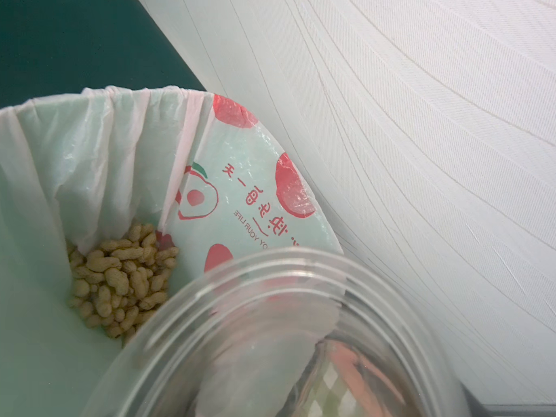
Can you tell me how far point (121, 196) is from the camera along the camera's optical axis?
25.8 centimetres

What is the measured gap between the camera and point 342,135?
0.491 m

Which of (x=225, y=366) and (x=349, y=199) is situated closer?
(x=225, y=366)

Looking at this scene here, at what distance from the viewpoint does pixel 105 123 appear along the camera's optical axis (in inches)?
7.76

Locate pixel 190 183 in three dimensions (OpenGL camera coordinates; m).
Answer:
(-0.092, 0.026, -0.297)

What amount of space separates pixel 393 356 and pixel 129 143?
0.737 feet

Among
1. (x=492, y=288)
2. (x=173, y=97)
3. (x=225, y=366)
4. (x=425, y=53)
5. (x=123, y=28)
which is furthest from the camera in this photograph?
(x=123, y=28)

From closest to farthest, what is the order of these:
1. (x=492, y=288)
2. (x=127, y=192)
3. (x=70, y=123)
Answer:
(x=70, y=123)
(x=127, y=192)
(x=492, y=288)

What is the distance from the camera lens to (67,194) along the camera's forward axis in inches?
8.45

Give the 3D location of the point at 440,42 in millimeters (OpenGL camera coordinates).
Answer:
(220, 210, -341)

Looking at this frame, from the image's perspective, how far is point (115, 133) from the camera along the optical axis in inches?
8.18

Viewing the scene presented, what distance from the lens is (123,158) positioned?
0.227 meters

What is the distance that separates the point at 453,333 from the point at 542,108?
41.0cm

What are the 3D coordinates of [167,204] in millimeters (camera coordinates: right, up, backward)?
(-122, 5, -312)

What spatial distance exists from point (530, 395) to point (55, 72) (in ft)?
3.230

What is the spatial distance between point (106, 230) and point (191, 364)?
0.252 metres

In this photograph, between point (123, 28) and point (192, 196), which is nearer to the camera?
point (192, 196)

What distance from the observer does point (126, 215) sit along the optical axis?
0.940ft

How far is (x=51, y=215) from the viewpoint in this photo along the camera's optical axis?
21.0 cm

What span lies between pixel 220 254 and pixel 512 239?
0.428 meters

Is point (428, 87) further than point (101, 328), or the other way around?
point (428, 87)

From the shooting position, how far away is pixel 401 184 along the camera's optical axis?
46.2 centimetres

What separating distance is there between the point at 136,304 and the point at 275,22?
1.514ft
